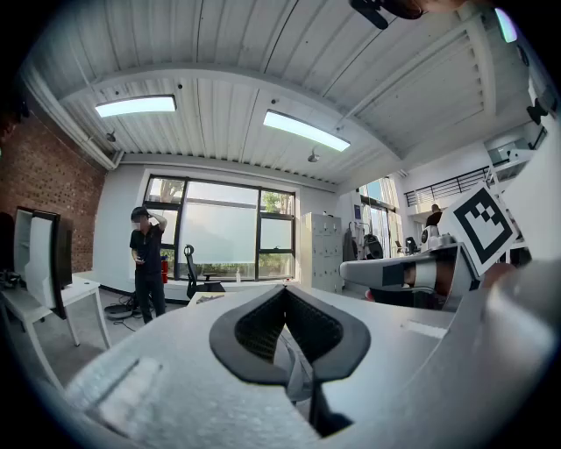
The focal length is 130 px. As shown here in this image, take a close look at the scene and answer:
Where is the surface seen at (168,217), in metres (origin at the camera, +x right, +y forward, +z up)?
(-2.346, 2.221, 0.091)

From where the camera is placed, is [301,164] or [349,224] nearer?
[301,164]

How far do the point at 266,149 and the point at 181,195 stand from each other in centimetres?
202.1

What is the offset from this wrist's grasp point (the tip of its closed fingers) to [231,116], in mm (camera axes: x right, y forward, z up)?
(-707, 1349, 1495)

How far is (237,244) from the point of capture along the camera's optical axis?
8.975 feet

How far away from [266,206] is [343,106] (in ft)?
7.97

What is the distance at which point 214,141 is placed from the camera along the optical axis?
1915 mm

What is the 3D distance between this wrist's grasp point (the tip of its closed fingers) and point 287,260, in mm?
3147

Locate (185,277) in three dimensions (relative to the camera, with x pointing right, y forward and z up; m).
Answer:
(-1.968, 2.195, -1.134)

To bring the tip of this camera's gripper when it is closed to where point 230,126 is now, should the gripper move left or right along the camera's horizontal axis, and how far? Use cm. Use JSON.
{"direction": "left", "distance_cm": 78.2}

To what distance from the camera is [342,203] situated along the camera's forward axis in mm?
3690

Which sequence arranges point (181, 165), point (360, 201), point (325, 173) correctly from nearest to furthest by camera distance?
1. point (181, 165)
2. point (325, 173)
3. point (360, 201)

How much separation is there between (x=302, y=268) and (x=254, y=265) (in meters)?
1.04

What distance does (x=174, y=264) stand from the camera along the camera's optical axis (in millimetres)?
2123

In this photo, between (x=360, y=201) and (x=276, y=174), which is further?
(x=360, y=201)

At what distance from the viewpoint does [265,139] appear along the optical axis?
1975mm

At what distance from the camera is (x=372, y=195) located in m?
4.95

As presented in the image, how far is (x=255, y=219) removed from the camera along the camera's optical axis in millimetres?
2970

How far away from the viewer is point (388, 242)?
16.403 ft

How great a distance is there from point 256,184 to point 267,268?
1.96 m

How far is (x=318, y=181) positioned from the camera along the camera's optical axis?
10.870ft

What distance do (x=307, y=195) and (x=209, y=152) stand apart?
2.38 m

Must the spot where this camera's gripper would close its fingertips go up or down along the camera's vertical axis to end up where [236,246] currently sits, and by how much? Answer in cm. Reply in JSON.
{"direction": "down", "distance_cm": 49.3}

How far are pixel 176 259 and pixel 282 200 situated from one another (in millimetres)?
2715

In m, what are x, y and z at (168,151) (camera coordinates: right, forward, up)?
(-2.240, 1.929, 1.379)

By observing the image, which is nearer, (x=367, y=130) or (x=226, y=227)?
(x=367, y=130)

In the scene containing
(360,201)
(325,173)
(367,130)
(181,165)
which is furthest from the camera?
(360,201)
